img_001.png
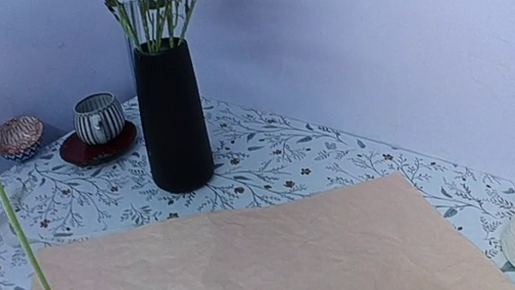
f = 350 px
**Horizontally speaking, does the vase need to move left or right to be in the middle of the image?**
right

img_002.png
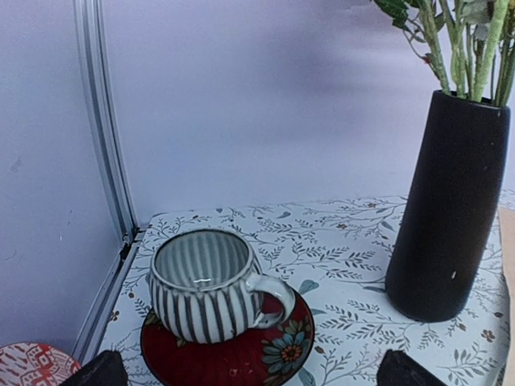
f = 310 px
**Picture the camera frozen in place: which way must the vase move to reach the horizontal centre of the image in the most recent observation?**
left

